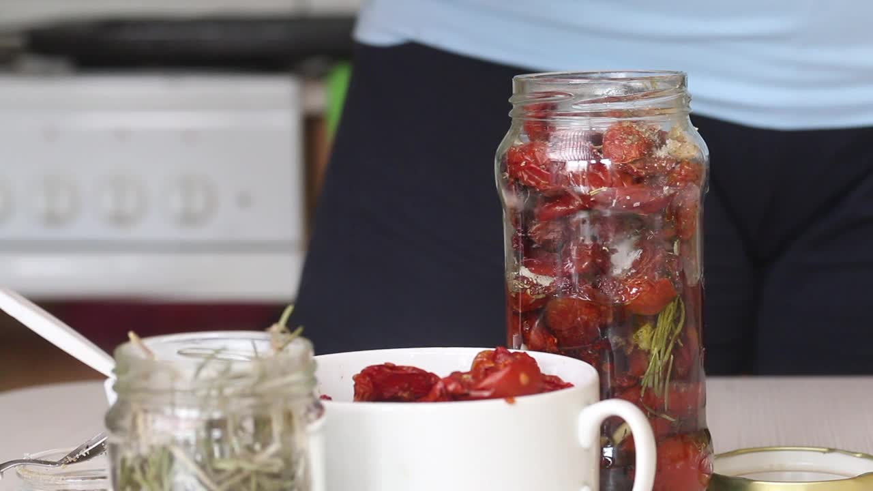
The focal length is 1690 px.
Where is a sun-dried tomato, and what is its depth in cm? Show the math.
Position in the image: (393, 384)
Opposite edges: (354, 384), (438, 381)
Apparent size = √((438 - 354)² + (384 - 381)²) = 84 px
Actual size ≈ 3.1 cm
Depth = focal length × actual size / apparent size = 1690 × 3.1 / 84 = 62.4 cm
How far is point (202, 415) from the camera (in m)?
0.528
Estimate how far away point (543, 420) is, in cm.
58.0
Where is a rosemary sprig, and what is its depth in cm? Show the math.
Position in the image: (663, 348)
Opposite edges: (655, 393), (676, 297)
Apparent size = √((676 - 655)² + (393 - 297)²) = 98 px
Actual size ≈ 3.9 cm
Depth = focal length × actual size / apparent size = 1690 × 3.9 / 98 = 67.3 cm
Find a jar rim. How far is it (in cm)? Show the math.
Position in the image: (215, 364)
Opposite edges: (117, 364), (314, 363)
Apparent size = √((314 - 117)² + (364 - 363)²) = 197 px
Actual size ≈ 6.3 cm
Depth = focal length × actual size / apparent size = 1690 × 6.3 / 197 = 54.0 cm
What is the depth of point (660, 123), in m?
0.672
